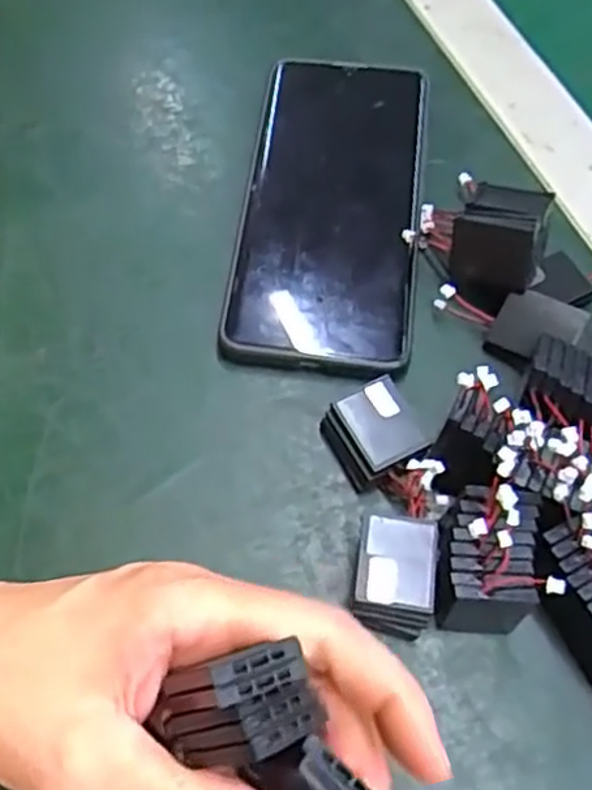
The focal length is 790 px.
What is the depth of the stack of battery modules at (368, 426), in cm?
29.4
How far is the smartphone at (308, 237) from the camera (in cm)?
34.9
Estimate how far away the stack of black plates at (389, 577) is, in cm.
26.7
